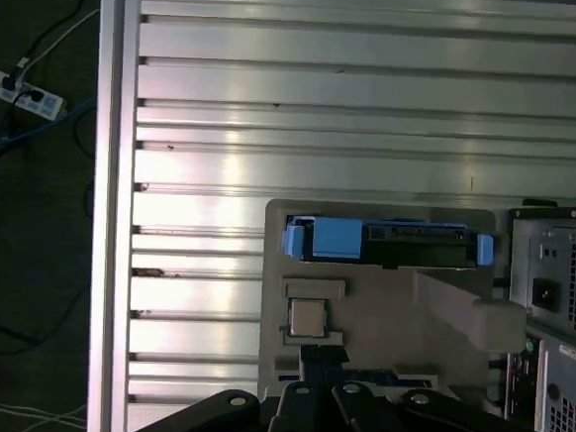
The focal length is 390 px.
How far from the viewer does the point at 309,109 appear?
0.38 meters

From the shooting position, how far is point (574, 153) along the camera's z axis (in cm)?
37.6

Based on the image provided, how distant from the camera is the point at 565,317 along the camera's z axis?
1.017 ft

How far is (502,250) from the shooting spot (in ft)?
1.23

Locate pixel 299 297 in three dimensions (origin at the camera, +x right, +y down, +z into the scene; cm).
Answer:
(1.0, 7.4, 36.0)

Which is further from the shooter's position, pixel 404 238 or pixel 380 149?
pixel 380 149

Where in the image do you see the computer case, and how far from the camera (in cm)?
[564,286], 31.3 cm

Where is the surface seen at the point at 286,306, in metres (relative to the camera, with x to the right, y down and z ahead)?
(-0.001, 0.084, 0.364)

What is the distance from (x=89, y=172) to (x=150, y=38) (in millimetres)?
954

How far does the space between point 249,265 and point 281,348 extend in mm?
82

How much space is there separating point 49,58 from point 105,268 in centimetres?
113.2

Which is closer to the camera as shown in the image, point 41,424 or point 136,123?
point 136,123

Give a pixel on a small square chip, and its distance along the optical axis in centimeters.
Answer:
(307, 316), 35.6 centimeters

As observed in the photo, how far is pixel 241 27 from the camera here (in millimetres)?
372

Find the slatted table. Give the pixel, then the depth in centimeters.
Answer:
(327,97), 37.3 centimeters

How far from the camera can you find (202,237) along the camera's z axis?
0.37 metres

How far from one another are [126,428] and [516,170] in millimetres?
445

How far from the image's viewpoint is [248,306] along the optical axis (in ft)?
1.22

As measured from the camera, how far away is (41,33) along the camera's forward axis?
119.9 centimetres

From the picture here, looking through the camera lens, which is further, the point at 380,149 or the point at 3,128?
the point at 3,128
